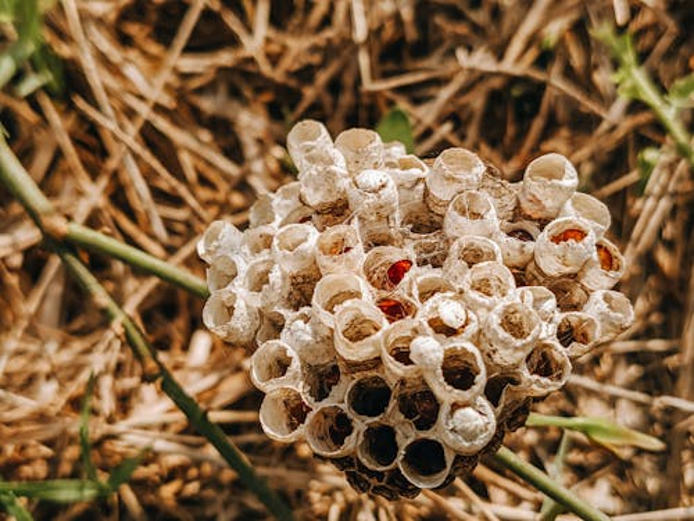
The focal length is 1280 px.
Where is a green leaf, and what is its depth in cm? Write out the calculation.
Location: (600, 431)
Endpoints: (529, 416), (664, 446)
Size in the image = sqrt((664 - 529)^2 + (446 - 416)^2) = 138 px
Physical size ≈ 1.7 cm
Distance = focal length * physical size / size in the image = 1280 * 1.7 / 138 = 15.8 cm
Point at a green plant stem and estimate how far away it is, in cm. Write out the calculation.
Location: (135, 259)
Endpoints: (67, 228), (208, 291)
Size in the image = sqrt((208 - 67)^2 + (291 - 228)^2) = 154 px
Physical size ≈ 1.9 cm
Distance = focal length * physical size / size in the image = 1280 * 1.9 / 154 = 15.8 cm
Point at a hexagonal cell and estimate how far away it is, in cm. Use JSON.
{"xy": [274, 364], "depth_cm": 13.2}
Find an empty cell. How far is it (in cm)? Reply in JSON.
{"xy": [358, 331], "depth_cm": 12.7}
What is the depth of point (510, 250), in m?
0.13
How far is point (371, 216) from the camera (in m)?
0.13
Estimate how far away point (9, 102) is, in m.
0.19
